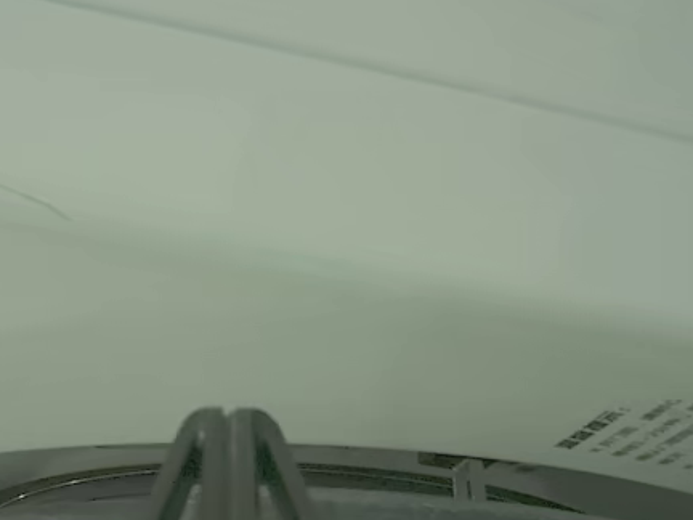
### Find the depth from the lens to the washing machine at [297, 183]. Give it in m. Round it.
0.13 meters.

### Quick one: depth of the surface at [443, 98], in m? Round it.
0.15 meters.

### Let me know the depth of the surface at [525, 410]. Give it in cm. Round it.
16 centimeters.

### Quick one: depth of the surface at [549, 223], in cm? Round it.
14 centimeters.

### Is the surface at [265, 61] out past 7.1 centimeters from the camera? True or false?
True.

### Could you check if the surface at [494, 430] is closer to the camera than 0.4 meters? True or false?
True.

